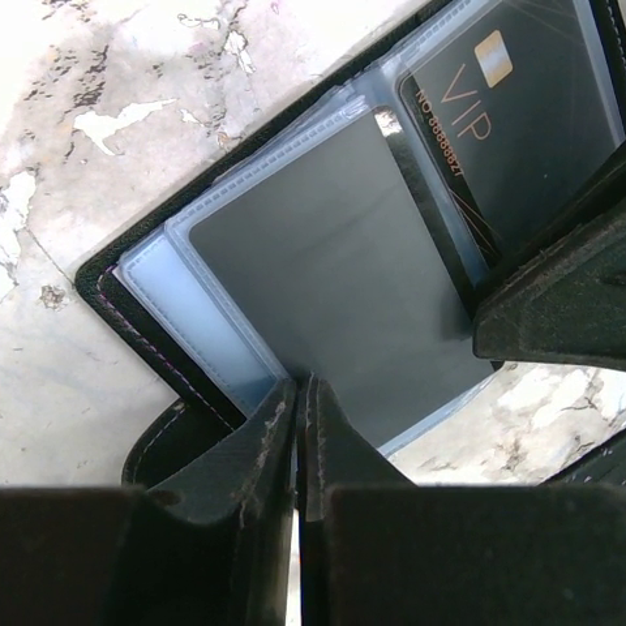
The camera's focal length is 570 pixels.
Q1. Which way, right or left in the camera view, would the grey credit card located at (x=318, y=253) need to slide to close the horizontal gap with the dark card located at (x=502, y=97)?
A1. right

Q2. To put a marker next to the grey credit card located at (x=318, y=253) on the side nearest the dark card located at (x=502, y=97), should it go on the left or right of the grey credit card located at (x=318, y=253) in the photo?
A2. right

Q3. Reading the picture downward from its upper edge, which comes last, the grey credit card located at (x=318, y=253) or the dark card located at (x=502, y=97)?
A3. the grey credit card

